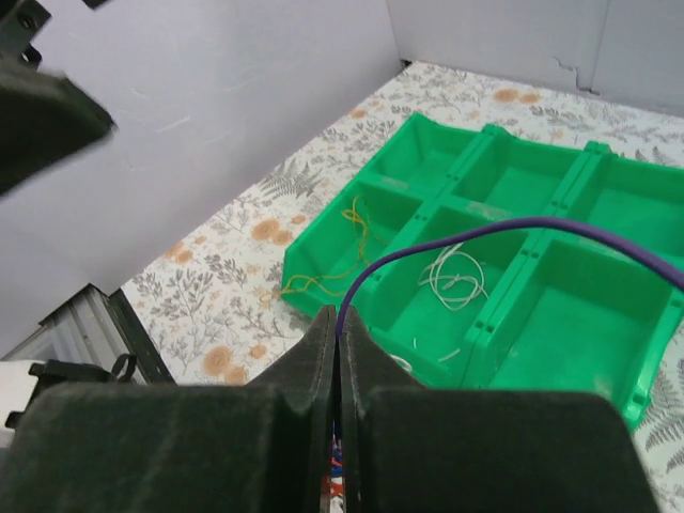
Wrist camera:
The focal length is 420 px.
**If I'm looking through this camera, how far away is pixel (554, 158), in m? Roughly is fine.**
0.53 meters

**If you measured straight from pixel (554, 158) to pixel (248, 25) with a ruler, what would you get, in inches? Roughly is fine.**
20 inches

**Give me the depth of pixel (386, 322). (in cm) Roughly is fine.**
46 centimeters

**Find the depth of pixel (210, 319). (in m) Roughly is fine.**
0.57 meters

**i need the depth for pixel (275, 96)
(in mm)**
752 millimeters

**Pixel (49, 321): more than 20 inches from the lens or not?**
yes

